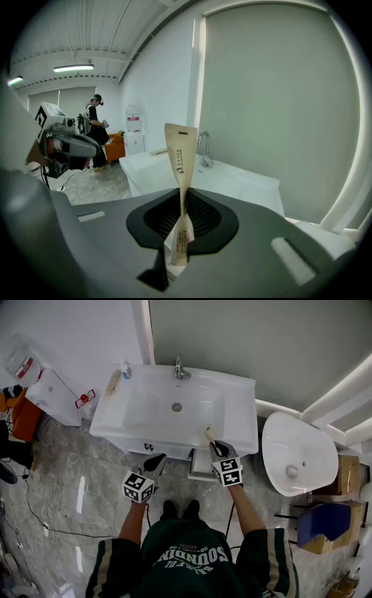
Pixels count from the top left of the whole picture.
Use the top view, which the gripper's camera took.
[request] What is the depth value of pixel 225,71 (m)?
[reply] 0.554 m
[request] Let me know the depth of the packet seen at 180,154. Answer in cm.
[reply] 11.7 cm
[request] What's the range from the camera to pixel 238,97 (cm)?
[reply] 54.8 cm
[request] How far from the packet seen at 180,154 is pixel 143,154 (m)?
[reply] 0.728 m
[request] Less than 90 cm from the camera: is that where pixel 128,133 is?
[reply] no
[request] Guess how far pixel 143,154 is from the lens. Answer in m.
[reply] 0.738 m
